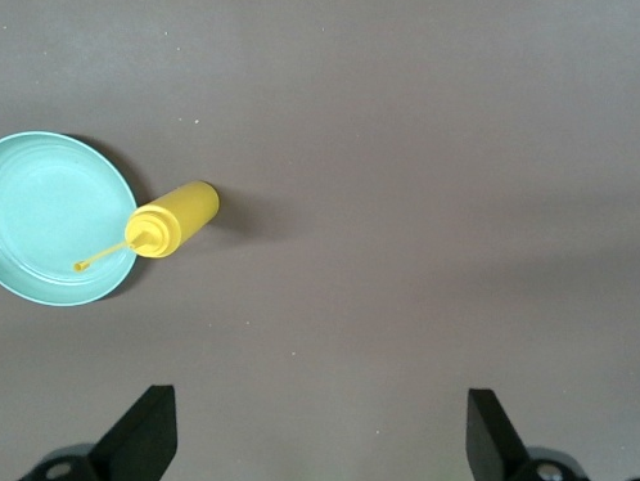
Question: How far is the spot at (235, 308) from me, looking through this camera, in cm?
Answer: The spot at (235, 308) is at a depth of 61.0 cm.

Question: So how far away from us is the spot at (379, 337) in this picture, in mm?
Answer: The spot at (379, 337) is at a depth of 606 mm.

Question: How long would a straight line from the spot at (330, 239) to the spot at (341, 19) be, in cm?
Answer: The direct distance between the spot at (330, 239) and the spot at (341, 19) works out to 23.9 cm.

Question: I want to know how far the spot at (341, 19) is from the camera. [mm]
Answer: The distance from the camera to the spot at (341, 19) is 509 mm.

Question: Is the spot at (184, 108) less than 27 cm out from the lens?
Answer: No

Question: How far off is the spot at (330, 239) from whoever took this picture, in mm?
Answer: In this image, the depth of the spot at (330, 239) is roughly 576 mm.

